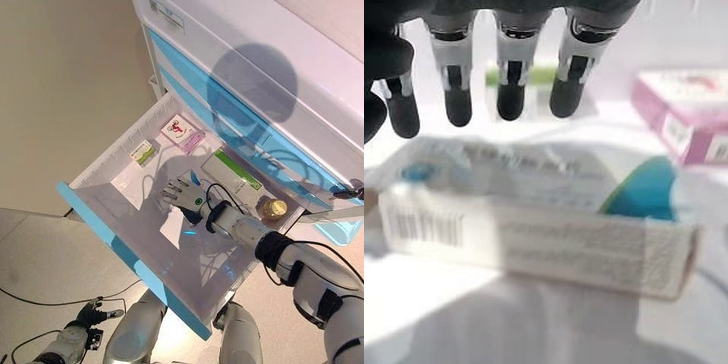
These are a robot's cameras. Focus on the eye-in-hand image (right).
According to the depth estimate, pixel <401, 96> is 10 cm from the camera.
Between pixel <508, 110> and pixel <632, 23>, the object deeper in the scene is pixel <632, 23>.
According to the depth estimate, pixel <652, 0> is 28 cm from the camera.
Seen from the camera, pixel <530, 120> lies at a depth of 29 cm.
